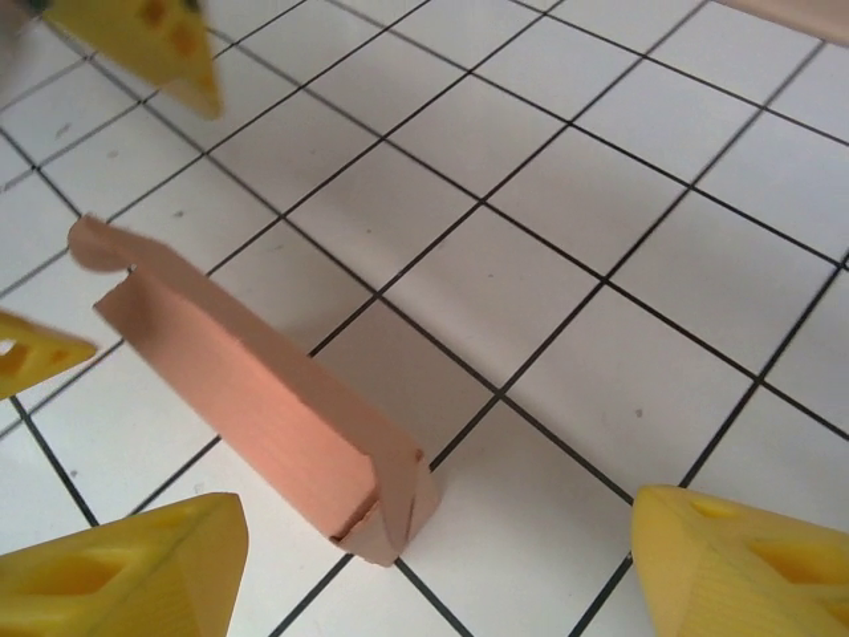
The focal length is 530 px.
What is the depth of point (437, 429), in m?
0.287
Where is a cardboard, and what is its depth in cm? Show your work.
Pixel: (332, 454)
Opposite edges: (209, 423), (280, 335)
Apparent span = √((280 − 209)² + (423 − 335)²) = 113 px
Real span ≈ 4.1 cm
Distance from the camera = focal length × real span / apparent span = 530 × 4.1 / 113 = 19.2 cm
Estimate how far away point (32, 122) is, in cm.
44.8
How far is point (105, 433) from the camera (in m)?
0.301
